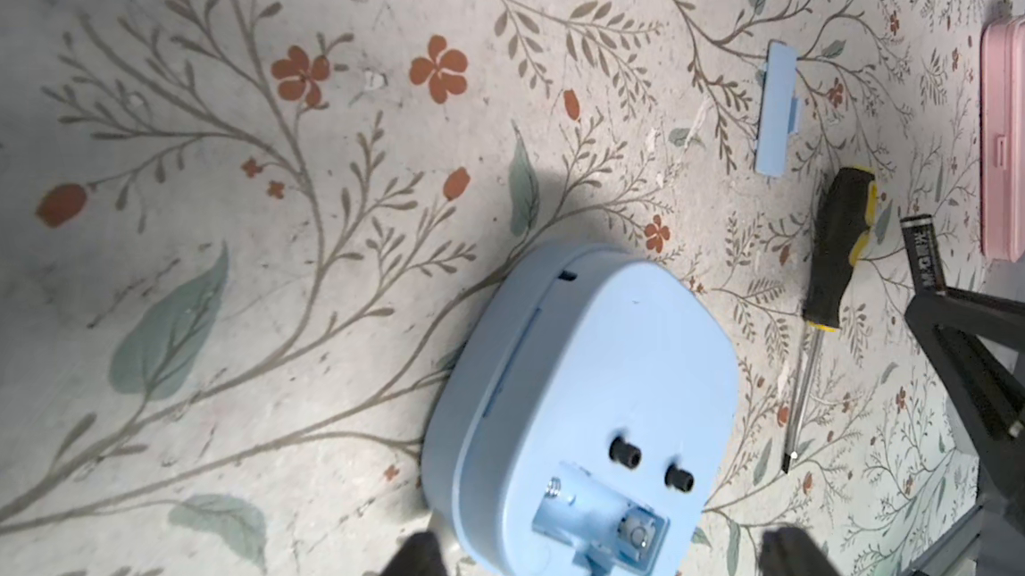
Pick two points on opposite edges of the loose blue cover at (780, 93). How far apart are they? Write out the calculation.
Real size ~ 5.8 cm
Edges: (772, 176), (786, 44)
Size in pixels = sqrt((786 - 772)**2 + (176 - 44)**2) = 133 px
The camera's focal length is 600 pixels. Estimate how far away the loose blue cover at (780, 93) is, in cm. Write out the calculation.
Depth = focal length * real size / size in pixels = 600 * 5.8 / 133 = 26.2 cm
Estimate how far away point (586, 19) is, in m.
0.19
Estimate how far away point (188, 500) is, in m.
0.13
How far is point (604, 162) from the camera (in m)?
0.20
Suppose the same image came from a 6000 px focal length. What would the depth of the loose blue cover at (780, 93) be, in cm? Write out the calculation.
Depth = focal length * real size / size in pixels = 6000 * 5.8 / 133 = 261.7 cm
